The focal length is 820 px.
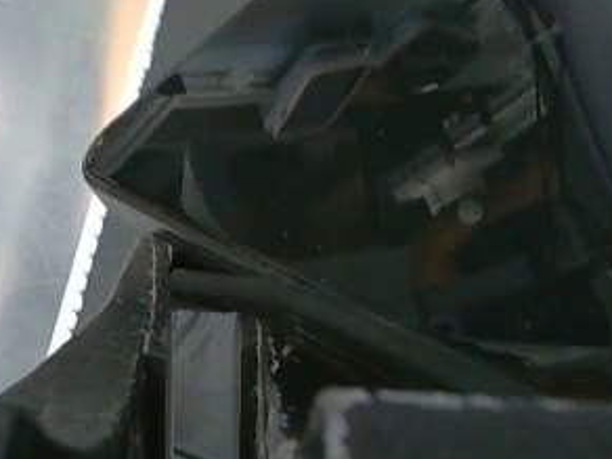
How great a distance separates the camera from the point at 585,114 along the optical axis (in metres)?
0.109

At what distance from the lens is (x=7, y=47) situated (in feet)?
1.546

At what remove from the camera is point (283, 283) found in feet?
0.376

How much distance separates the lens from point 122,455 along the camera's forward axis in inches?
2.41

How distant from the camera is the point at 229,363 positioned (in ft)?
1.480

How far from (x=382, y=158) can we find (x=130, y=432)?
0.201 feet

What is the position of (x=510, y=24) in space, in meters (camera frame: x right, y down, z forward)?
(0.028, -0.029, 0.116)

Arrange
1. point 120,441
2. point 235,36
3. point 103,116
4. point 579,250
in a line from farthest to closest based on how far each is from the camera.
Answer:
1. point 103,116
2. point 235,36
3. point 579,250
4. point 120,441

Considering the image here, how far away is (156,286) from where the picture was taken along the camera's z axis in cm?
11.6

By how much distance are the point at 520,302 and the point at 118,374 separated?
0.164 ft

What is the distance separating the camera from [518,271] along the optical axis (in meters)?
0.107

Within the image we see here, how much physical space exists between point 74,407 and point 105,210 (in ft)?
1.307

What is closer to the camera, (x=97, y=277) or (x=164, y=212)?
(x=164, y=212)

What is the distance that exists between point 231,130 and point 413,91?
0.093ft

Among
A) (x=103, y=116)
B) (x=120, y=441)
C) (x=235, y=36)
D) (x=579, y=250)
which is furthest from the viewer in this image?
(x=103, y=116)

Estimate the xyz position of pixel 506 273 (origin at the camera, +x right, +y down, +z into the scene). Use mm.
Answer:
(25, 5, 107)

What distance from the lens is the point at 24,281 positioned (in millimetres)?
474

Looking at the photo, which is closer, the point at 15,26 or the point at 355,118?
the point at 355,118

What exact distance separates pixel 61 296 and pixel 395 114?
15.22 inches

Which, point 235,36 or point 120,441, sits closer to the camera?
point 120,441

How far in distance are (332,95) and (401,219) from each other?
23 millimetres

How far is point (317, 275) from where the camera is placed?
0.114m

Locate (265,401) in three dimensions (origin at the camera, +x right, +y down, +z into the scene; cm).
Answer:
(-0.4, 1.6, 8.1)
